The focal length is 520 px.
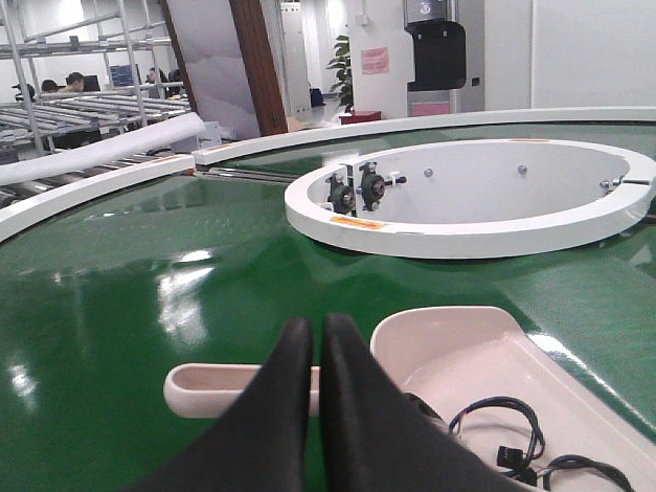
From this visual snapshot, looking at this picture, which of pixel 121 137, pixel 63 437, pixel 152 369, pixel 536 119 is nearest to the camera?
pixel 63 437

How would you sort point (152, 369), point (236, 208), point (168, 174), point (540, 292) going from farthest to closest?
point (168, 174) → point (236, 208) → point (540, 292) → point (152, 369)

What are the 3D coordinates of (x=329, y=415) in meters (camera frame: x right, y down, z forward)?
(0.000, 0.032, 0.101)

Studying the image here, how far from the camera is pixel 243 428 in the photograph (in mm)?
73

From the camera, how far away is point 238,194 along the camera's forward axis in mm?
1065

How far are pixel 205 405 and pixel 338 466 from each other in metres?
0.22

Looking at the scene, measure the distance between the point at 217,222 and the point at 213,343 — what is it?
1.342 feet

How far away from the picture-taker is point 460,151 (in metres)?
1.15

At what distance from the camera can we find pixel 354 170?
106.3 centimetres

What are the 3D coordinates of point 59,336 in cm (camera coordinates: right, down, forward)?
(-28.7, 9.6, 55.4)

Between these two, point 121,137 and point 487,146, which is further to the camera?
point 121,137

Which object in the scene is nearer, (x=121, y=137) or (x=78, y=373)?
(x=78, y=373)

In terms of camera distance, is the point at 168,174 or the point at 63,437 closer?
the point at 63,437

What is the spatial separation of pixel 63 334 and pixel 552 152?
3.027 ft

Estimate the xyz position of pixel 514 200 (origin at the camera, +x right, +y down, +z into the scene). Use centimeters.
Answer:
(39.8, -9.8, 111.6)

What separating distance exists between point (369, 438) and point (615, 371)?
400 millimetres

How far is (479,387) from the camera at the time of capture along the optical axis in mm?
397

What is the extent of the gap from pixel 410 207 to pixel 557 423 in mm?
826

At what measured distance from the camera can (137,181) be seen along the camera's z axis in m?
1.24

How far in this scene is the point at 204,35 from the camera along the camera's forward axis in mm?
1994

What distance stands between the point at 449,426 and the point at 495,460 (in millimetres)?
34

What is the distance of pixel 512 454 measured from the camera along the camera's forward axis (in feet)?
1.07

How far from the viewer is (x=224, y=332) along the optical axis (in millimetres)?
521
